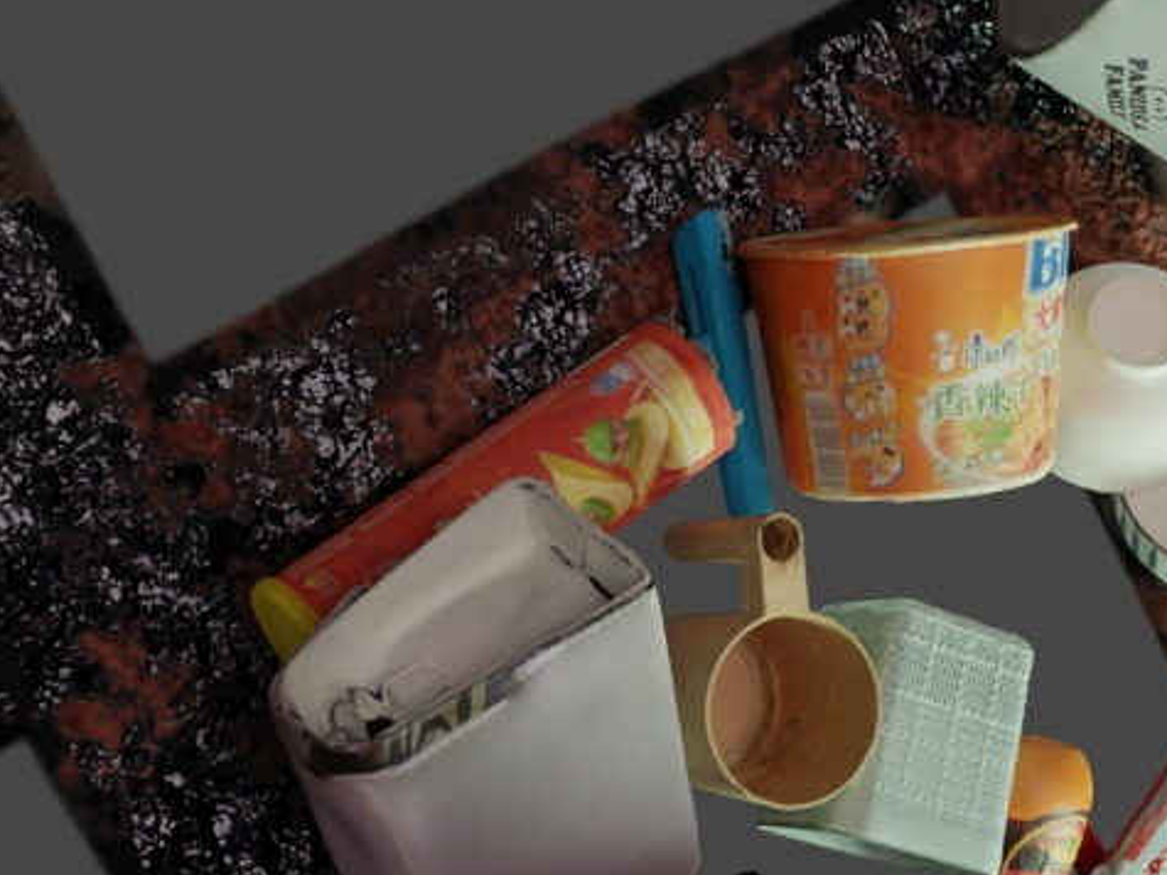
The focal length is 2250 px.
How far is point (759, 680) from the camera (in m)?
0.941
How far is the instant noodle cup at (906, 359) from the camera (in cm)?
100.2
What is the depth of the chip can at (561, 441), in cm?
95.0
